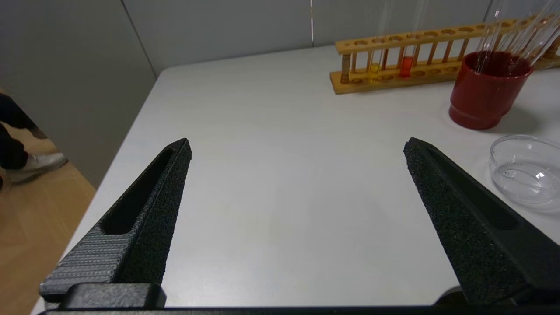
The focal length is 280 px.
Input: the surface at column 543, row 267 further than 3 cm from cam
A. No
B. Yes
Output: B.
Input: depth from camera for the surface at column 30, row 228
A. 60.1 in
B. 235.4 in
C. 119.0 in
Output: A.
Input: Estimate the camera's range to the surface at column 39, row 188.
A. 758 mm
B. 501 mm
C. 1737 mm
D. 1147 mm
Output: C.
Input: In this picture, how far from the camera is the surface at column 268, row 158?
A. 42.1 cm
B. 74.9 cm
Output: A.
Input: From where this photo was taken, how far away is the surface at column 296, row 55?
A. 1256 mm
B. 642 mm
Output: B.
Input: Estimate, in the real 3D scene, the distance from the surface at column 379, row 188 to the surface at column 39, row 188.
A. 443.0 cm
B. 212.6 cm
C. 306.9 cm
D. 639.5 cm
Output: B.
